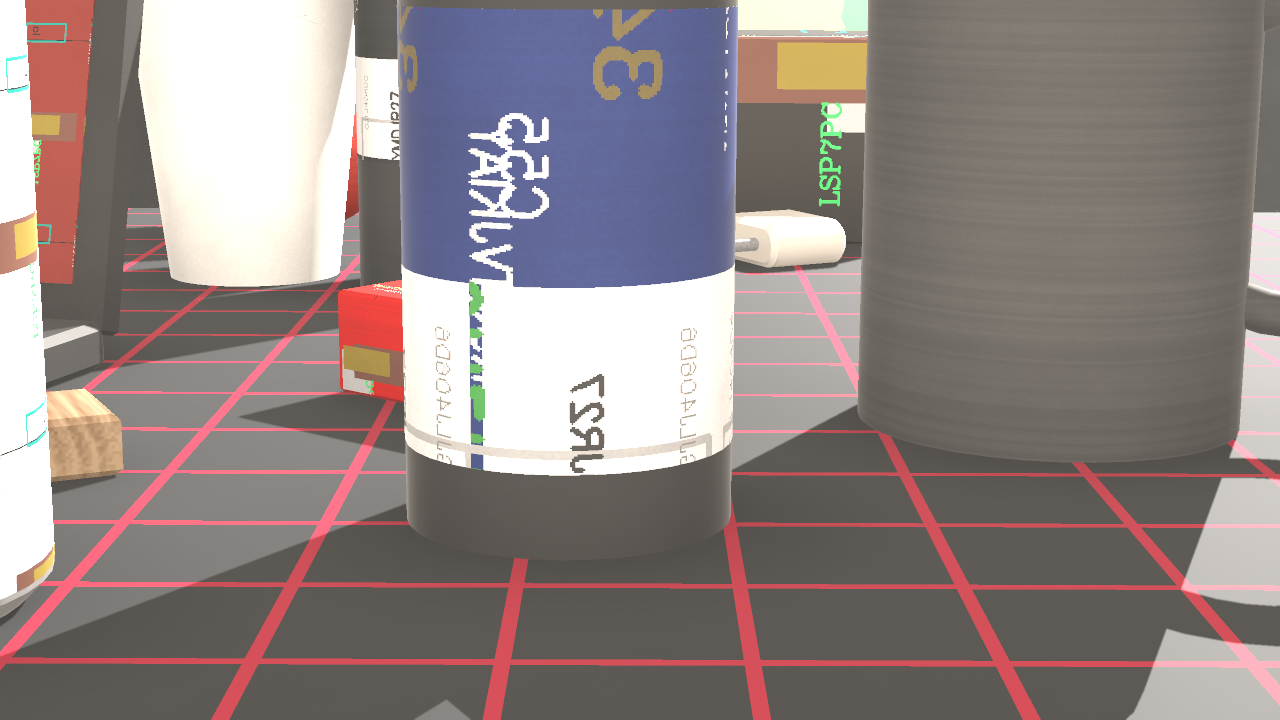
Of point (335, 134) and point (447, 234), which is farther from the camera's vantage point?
point (335, 134)

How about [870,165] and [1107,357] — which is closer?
[1107,357]

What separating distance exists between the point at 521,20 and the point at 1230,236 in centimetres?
17.0

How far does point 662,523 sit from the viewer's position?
352 mm

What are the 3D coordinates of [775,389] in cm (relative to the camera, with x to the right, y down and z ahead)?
(3.2, 0.7, 48.5)

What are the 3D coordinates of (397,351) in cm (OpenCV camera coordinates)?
(-5.5, -0.2, 46.6)

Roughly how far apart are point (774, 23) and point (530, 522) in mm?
1529

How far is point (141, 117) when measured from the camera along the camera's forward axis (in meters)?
4.123

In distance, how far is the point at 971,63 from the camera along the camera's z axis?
1.340ft

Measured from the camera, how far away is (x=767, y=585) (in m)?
0.335

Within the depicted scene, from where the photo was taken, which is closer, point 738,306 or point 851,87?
point 738,306

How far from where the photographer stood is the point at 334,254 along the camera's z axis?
0.647 m

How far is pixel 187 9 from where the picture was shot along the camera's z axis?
0.604 m

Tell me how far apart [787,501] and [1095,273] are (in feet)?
0.264

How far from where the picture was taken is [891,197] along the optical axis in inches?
16.94

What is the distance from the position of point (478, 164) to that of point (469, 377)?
3.6 cm

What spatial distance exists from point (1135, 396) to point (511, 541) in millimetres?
142

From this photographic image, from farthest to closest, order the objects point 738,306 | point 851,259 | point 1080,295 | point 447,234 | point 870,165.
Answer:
point 851,259 → point 738,306 → point 870,165 → point 1080,295 → point 447,234

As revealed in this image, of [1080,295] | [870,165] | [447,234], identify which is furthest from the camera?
[870,165]

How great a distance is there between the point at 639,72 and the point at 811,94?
0.389 meters

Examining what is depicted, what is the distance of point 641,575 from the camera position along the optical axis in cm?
34.0

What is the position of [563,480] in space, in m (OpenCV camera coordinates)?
(-0.013, 0.020, 0.345)

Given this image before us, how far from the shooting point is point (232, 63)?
0.607 meters
